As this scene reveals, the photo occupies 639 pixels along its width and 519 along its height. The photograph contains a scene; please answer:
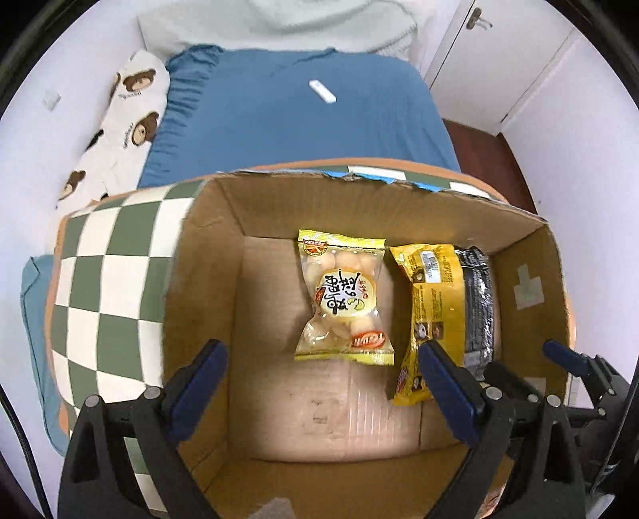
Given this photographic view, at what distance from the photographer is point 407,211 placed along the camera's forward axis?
20.1cm

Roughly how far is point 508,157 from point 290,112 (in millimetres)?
1944

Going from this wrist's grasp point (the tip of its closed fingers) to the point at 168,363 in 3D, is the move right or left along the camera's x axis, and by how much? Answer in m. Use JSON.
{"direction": "left", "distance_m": 0.098}

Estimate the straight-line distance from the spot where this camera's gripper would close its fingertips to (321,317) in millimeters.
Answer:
76

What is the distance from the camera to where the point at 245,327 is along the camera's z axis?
0.227m

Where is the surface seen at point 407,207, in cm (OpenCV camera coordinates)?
(7.1, -5.7, 19.5)

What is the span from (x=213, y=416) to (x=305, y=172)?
211mm

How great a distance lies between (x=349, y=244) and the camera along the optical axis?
232 mm

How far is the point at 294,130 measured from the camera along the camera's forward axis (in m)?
0.734

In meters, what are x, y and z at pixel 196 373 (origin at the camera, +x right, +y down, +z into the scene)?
(-0.051, 0.040, 0.083)

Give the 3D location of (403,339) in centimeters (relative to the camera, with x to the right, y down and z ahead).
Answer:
(8.0, 6.5, 22.9)

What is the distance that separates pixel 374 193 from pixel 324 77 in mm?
1026

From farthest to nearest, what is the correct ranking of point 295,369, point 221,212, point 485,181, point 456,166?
point 485,181 > point 456,166 > point 295,369 > point 221,212

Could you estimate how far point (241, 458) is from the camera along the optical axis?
0.591 ft

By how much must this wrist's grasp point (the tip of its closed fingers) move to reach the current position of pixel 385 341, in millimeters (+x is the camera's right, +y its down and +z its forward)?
(55, 26, 78)

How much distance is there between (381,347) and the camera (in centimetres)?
20.8

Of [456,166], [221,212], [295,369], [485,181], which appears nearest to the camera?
[221,212]

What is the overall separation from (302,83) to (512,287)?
104.7 cm

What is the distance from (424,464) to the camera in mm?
166

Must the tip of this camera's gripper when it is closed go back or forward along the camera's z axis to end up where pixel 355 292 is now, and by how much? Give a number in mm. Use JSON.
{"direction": "forward", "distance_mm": 77}

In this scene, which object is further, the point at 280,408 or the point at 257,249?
the point at 257,249

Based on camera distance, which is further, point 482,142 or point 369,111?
point 482,142

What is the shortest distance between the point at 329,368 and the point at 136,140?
102.7 centimetres

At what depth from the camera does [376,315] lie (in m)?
0.206

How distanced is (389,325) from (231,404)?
0.576 feet

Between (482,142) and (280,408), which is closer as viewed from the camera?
(280,408)

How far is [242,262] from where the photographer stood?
0.795ft
